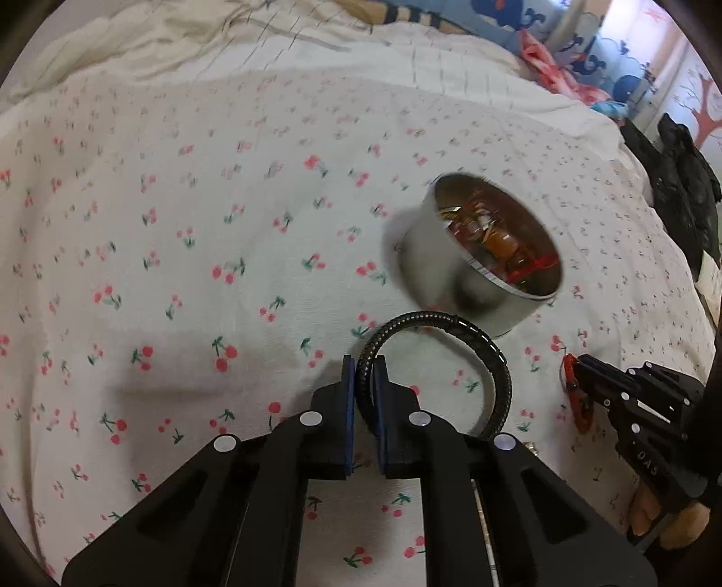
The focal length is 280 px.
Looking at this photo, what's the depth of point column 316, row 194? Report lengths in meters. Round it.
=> 0.17 meters
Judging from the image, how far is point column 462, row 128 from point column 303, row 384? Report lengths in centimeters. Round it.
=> 32 centimeters
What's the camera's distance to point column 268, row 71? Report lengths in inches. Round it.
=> 11 inches
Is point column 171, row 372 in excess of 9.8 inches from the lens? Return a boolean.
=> false
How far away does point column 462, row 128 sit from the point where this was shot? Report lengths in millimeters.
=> 274 millimeters
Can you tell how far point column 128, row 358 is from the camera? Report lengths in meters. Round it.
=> 0.10 meters
